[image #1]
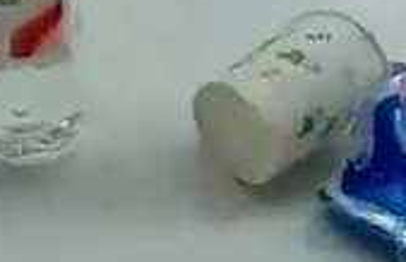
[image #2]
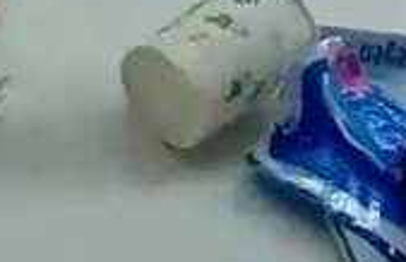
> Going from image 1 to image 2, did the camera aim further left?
no
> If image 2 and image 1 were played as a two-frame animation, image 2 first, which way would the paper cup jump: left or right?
right
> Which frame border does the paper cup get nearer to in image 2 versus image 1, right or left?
left
